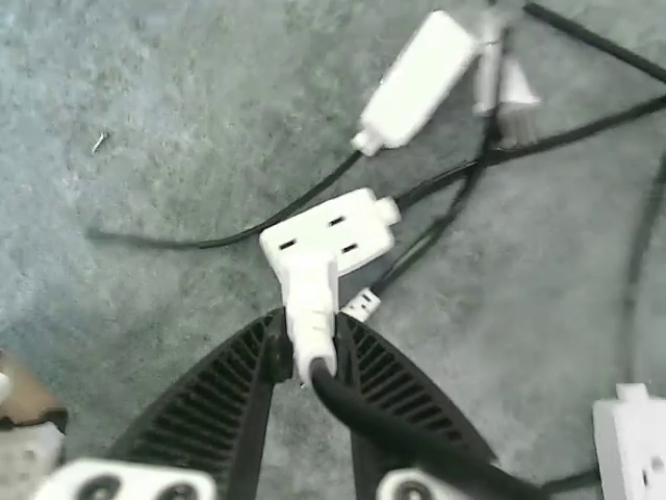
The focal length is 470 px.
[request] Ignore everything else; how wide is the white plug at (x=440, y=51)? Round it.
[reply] Measured across, the white plug at (x=440, y=51) comes to 2 centimeters.
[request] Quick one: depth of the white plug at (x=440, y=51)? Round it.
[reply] The distance from the camera to the white plug at (x=440, y=51) comes out to 18 centimeters.
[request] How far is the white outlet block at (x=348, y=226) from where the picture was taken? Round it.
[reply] The depth of the white outlet block at (x=348, y=226) is 19 centimeters.
